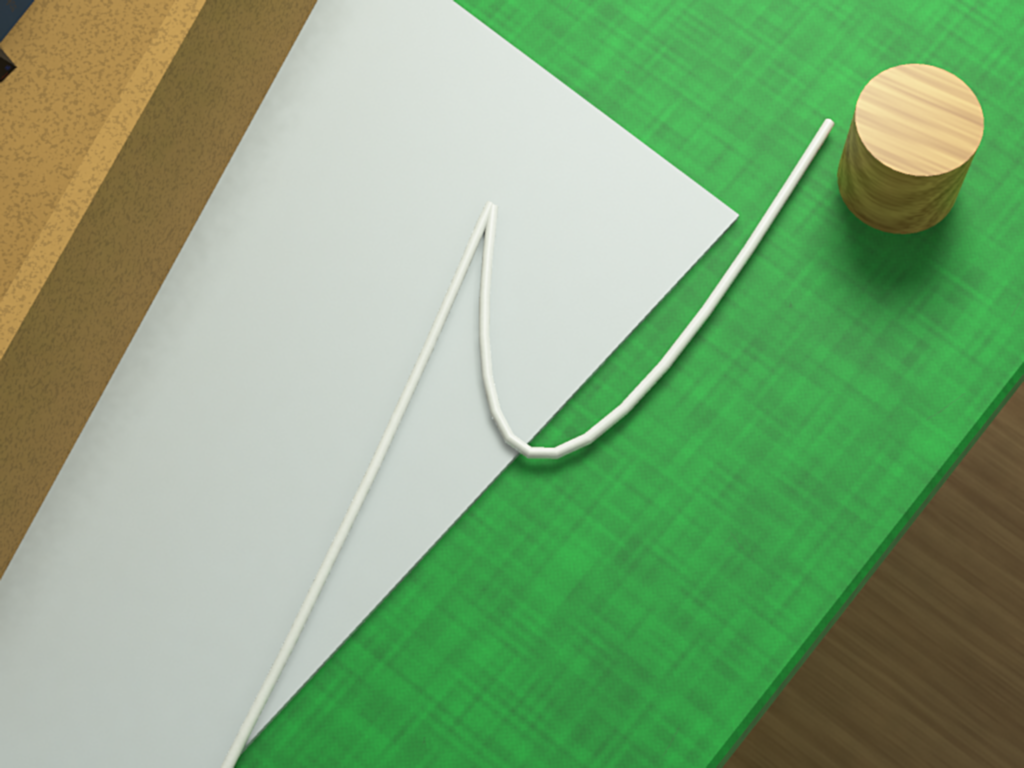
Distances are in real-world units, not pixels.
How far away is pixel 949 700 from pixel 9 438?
2.725 ft

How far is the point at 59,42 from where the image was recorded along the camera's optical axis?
24.50 inches

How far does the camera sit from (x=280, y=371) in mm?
584

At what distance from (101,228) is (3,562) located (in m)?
0.097

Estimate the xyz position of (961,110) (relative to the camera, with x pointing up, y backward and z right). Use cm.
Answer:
(7.7, -57.8, 12.6)

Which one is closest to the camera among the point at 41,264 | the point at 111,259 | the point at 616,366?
the point at 41,264

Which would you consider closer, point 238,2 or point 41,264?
point 41,264

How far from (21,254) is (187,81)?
8.2 cm

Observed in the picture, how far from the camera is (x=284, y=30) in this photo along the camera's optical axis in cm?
61.2

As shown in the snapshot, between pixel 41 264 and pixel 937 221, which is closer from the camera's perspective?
pixel 41 264

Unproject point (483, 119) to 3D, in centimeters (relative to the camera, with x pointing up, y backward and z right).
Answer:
(7.9, -61.5, -0.9)

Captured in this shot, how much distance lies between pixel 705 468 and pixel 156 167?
0.565ft

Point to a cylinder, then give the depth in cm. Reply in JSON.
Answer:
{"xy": [909, 148], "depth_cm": 57.3}

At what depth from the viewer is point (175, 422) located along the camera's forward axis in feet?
1.896

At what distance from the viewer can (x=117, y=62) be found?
61.9cm

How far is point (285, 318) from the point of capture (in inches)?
23.23

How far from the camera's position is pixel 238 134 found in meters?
0.608

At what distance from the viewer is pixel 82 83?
61.7cm
